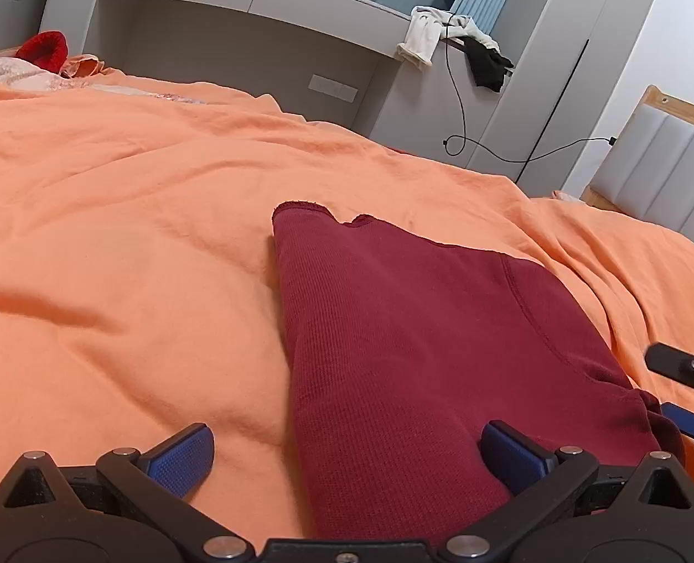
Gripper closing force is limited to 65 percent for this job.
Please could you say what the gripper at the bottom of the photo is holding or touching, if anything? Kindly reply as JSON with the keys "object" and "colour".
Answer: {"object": "garment", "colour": "dark red"}
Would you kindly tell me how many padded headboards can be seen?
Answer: There is one padded headboard.
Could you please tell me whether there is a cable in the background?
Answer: Yes, there is.
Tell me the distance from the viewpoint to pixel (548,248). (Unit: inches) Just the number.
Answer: 18.8
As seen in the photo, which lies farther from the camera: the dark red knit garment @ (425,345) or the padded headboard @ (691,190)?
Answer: padded headboard
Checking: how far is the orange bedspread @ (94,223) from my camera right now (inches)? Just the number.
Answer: 8.8
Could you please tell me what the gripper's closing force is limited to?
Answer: 65 percent
